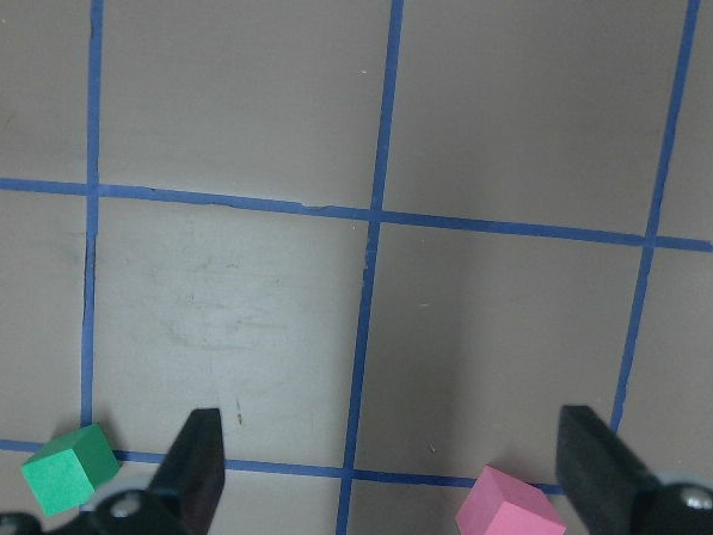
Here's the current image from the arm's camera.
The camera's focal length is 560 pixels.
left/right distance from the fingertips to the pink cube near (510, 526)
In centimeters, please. Right 11.7 cm
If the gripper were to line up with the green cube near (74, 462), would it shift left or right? Left
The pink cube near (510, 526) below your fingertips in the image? Yes
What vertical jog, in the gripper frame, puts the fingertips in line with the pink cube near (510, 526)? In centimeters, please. Down 22.0 cm
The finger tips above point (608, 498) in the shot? Yes
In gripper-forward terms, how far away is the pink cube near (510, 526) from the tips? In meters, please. 0.266 m
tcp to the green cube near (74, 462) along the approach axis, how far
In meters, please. 0.258 m
